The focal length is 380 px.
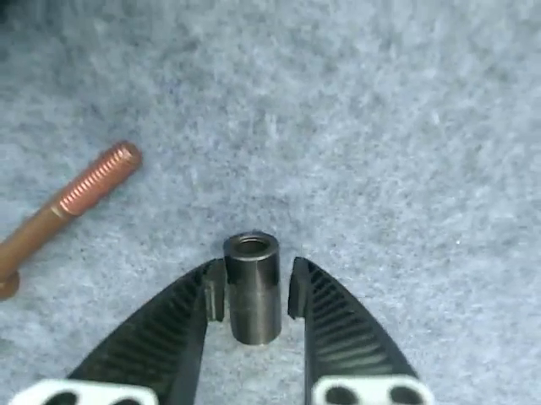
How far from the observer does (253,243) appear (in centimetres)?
12.2

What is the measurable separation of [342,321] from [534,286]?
8.4 centimetres

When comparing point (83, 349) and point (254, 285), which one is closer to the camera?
point (254, 285)

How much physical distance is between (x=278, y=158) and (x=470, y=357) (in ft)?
0.35

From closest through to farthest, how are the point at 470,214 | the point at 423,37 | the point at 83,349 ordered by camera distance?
the point at 423,37 < the point at 470,214 < the point at 83,349

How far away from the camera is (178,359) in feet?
0.27

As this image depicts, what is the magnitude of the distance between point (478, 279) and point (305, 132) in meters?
0.08

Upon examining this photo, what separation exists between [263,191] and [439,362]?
3.81 inches

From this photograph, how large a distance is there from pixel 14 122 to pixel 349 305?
10.9 centimetres

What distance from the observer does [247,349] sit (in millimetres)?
145

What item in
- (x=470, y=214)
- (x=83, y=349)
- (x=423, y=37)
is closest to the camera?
(x=423, y=37)

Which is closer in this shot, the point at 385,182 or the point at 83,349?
the point at 385,182

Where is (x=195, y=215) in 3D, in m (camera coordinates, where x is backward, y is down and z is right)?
(-0.125, 0.006, -0.022)

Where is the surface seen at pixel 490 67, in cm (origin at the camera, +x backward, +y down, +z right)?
(-10.6, -3.6, 6.3)

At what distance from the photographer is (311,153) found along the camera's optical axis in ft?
0.38

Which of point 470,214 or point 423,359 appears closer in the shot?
point 470,214

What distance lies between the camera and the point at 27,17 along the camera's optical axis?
10.2 centimetres

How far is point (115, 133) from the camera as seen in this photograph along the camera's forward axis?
4.51 inches

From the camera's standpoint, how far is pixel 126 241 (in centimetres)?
12.9

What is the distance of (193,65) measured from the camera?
4.21 inches

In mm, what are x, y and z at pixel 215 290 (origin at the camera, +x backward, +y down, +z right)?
(-110, 27, -14)

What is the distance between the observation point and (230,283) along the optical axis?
11.7 centimetres

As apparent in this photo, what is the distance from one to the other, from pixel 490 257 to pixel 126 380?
0.12 m
